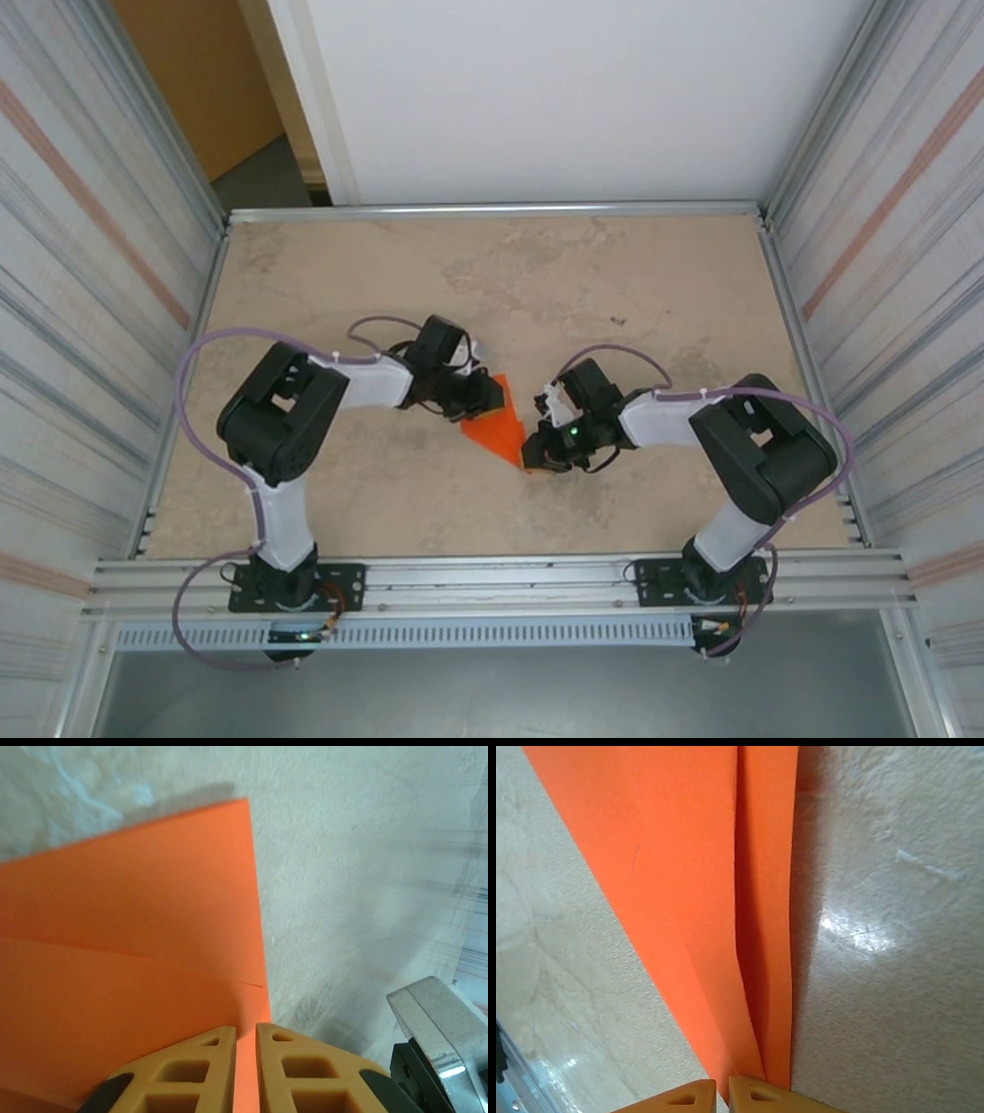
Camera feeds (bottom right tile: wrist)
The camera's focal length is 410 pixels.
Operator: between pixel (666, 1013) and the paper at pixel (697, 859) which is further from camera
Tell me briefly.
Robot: Pixel (666, 1013) is the more distant one.
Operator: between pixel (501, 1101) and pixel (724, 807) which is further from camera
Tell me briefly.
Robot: Pixel (501, 1101) is the more distant one.
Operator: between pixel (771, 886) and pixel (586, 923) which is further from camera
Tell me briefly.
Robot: Pixel (586, 923) is the more distant one.
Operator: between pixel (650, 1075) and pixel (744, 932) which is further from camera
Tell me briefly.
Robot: Pixel (650, 1075) is the more distant one.
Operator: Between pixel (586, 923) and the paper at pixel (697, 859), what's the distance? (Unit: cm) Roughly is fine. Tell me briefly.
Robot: roughly 6 centimeters
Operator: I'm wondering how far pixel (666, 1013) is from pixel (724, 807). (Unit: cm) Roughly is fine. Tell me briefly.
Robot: I'd say 6 centimeters.
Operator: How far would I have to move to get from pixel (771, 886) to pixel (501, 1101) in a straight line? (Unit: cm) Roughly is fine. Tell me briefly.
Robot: It comes to 49 centimeters.
